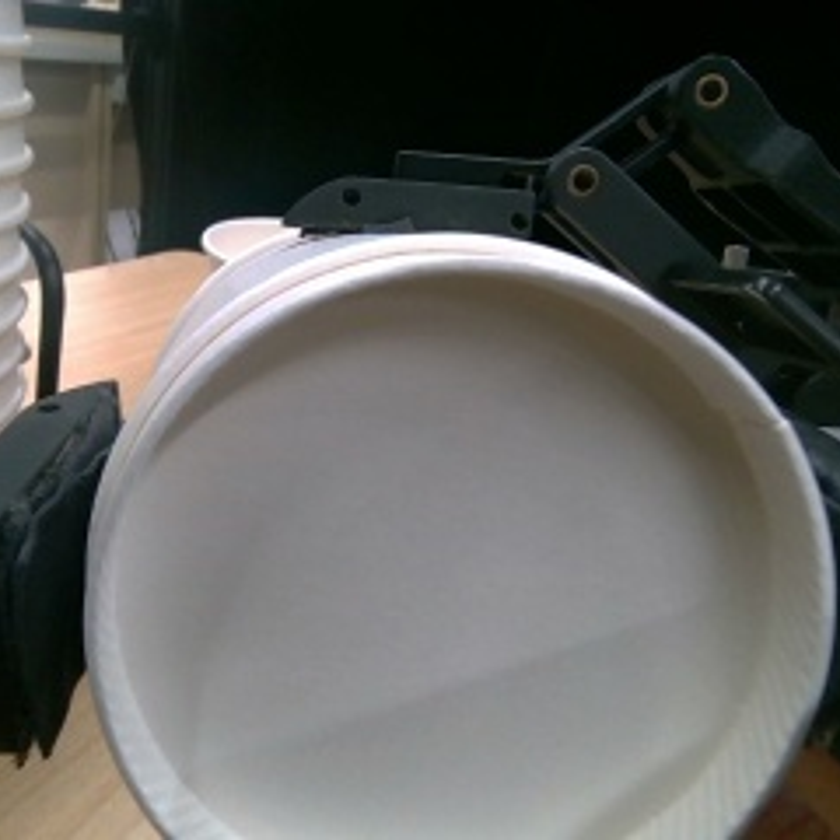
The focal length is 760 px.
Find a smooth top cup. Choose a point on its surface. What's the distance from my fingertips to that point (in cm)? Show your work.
Where the fingertips would meet: pixel (382, 470), depth: about 11.4 cm
Smooth top cup: pixel (460, 586), depth: about 8.1 cm
Ahead = object depth - fingertip depth = 8.1 - 11.4 = -3.3 cm
Right of the fingertips: about 0.6 cm
Down from the fingertips: about 1.0 cm
Distance = sqrt(ahead^2 + right^2 + down^2) = sqrt((-3.3)^2 + 0.6^2 + 1.0^2) = 3.5 cm
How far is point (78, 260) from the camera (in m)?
1.965
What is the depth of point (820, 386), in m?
0.130
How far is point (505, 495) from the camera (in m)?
0.080
